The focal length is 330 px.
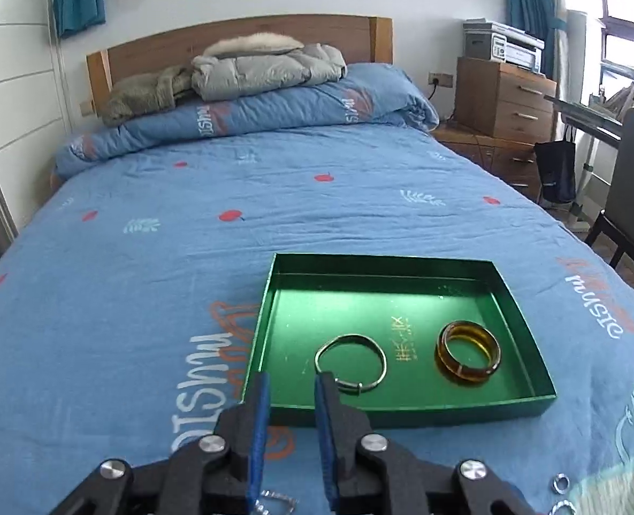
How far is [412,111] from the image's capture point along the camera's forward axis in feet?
4.118

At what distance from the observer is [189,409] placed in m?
0.266

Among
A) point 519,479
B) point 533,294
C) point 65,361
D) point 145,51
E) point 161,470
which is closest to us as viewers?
point 161,470

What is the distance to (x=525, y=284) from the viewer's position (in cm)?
42.3

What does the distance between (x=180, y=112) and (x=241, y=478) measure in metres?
1.253

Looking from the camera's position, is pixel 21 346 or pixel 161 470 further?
pixel 21 346

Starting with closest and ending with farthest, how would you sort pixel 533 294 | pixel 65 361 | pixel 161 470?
pixel 161 470
pixel 65 361
pixel 533 294

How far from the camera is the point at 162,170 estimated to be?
0.852 meters

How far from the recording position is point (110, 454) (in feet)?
0.717

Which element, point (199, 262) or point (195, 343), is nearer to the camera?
point (195, 343)

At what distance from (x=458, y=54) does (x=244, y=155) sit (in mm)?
1575

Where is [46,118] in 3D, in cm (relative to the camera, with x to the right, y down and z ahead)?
(-132.5, -75.9, 112.8)

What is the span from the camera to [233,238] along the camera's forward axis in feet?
1.697

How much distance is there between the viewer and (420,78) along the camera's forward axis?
164.7 cm

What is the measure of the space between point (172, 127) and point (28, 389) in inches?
40.72

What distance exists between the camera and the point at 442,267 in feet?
1.371

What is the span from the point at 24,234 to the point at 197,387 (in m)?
0.782

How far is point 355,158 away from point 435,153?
0.999ft

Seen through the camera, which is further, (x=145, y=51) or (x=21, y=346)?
(x=145, y=51)

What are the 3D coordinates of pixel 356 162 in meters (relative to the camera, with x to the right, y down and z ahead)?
(0.106, -0.253, 0.843)

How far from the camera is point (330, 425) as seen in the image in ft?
0.279

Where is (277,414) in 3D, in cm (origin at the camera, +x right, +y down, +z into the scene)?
(-3.1, 12.8, 24.6)

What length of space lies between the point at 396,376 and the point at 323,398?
0.743 feet
